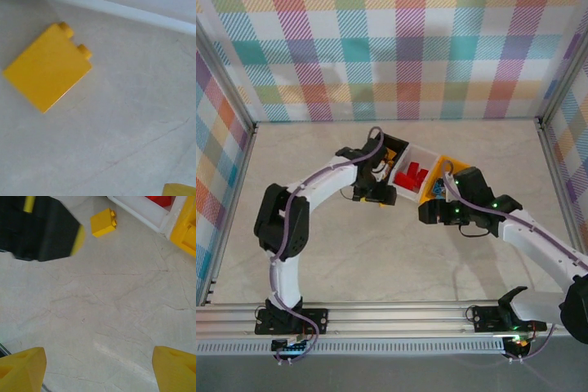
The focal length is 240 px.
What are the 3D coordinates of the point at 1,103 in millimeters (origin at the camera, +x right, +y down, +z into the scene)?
(-57, 3, 136)

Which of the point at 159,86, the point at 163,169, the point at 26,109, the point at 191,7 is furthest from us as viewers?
the point at 163,169

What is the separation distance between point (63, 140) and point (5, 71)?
0.060 meters

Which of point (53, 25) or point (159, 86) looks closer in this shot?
point (53, 25)

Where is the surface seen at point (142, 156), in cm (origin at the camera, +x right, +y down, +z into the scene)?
(3.2, 4.3, 17.8)

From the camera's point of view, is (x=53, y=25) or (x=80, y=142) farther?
(x=80, y=142)

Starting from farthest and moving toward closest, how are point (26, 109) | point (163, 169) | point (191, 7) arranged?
point (163, 169), point (26, 109), point (191, 7)

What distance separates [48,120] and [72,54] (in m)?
0.046

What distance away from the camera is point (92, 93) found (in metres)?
0.153

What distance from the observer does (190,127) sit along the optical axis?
0.185 meters

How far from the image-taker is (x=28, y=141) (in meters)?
0.148

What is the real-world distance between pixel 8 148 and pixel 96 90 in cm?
6.7

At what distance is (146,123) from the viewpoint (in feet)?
0.563

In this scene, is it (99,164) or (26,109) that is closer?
(26,109)

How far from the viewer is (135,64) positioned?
0.157m

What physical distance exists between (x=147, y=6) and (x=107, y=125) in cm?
7.9

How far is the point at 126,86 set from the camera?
0.159 meters

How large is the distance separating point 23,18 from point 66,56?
3.3 cm

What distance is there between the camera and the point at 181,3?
115 mm

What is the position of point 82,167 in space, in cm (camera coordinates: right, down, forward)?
(-1.1, 4.9, 16.5)

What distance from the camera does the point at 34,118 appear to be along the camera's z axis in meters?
0.145

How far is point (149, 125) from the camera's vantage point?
0.567 feet

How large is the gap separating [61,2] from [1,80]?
2.18 inches
